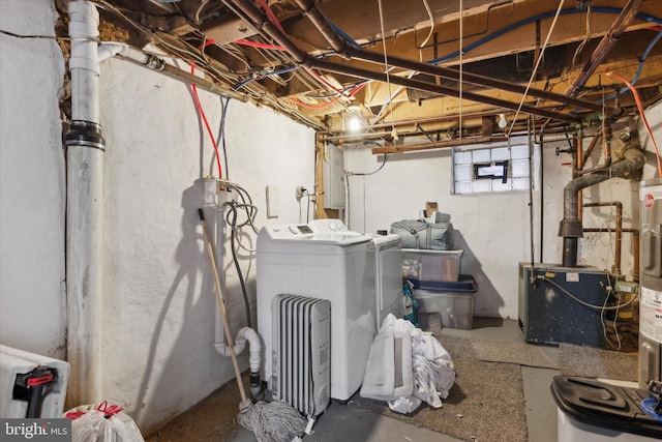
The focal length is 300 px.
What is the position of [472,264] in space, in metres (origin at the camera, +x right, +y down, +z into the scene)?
(1.68, 0.52, 3.53)

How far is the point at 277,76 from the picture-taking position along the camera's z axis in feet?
7.30

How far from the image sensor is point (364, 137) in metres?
3.51

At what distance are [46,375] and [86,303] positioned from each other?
18.7 inches

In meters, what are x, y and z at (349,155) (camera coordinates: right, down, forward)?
(0.25, -0.90, 4.09)

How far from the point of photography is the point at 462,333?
9.71ft

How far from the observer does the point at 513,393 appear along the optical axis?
1.97 meters

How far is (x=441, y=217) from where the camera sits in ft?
11.0

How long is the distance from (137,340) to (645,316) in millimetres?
2531

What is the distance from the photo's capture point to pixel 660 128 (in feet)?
7.88

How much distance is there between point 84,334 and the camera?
48.3 inches

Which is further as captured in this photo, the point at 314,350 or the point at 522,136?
the point at 522,136

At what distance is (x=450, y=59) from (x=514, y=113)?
1.46 meters

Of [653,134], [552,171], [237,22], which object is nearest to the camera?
[237,22]

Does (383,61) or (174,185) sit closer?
(383,61)

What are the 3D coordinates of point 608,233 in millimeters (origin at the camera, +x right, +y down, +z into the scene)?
(2789, 125, 2973)

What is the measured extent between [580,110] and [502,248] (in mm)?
1541

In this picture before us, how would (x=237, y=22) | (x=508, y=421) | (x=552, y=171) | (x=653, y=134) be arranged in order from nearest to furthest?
(x=237, y=22) < (x=508, y=421) < (x=653, y=134) < (x=552, y=171)

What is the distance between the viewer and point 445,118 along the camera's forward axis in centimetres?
304

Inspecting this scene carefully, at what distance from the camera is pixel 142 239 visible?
1571 mm

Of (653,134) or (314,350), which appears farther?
(653,134)

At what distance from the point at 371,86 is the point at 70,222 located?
92.3 inches

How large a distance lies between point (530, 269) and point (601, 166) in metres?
1.13
